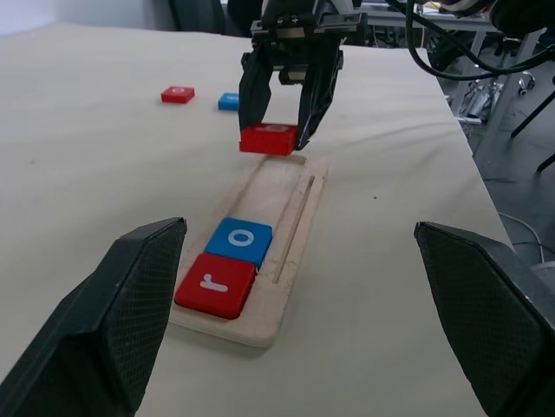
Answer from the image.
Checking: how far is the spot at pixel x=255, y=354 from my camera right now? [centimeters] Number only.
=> 15.7
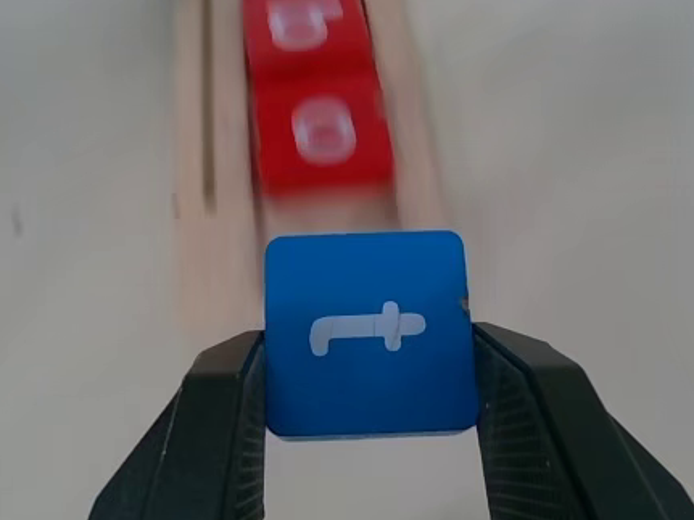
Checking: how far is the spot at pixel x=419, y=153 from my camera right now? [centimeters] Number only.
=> 17.0
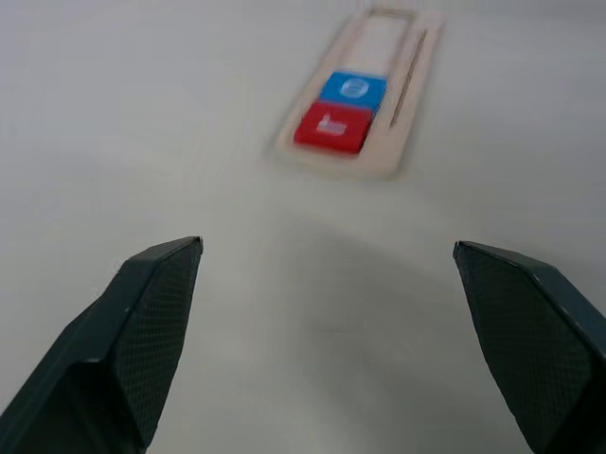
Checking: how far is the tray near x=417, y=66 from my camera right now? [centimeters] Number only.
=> 22.5
